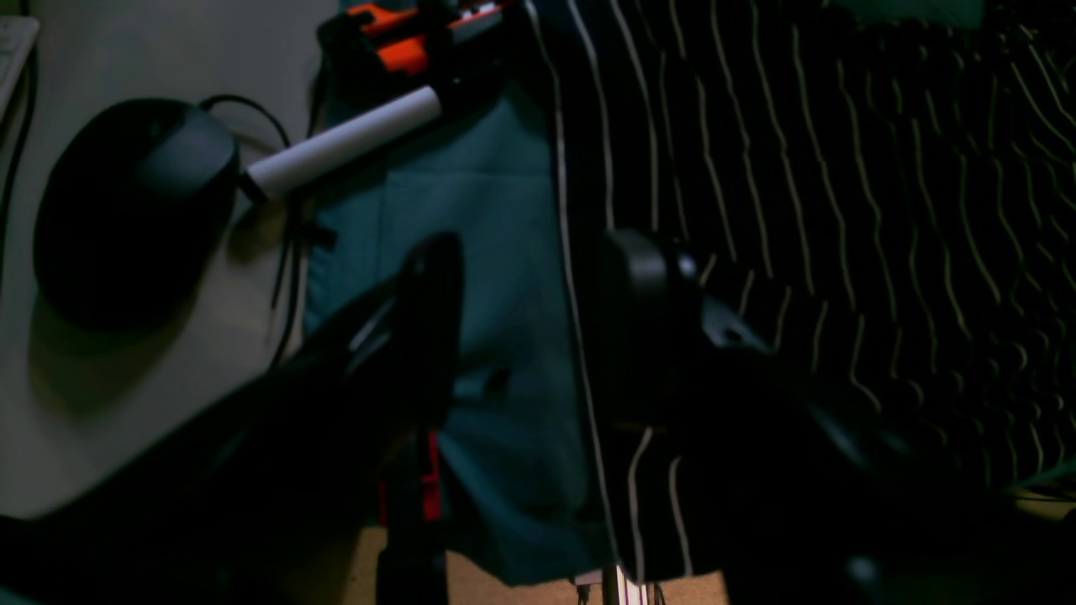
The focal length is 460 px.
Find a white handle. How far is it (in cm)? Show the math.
Pixel: (344, 142)
Edges: (256, 184), (439, 101)
Size in the image = sqrt((439 - 256)**2 + (184 - 101)**2) = 201 px
Physical size ~ 9.7 cm
Depth = focal length * physical size / size in the image = 460 * 9.7 / 201 = 22.2 cm
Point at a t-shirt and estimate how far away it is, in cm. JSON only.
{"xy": [798, 167], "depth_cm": 28.8}
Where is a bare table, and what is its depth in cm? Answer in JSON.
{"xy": [261, 286], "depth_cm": 22.2}
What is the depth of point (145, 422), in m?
0.206
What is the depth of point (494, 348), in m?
0.238
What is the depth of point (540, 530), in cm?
22.6
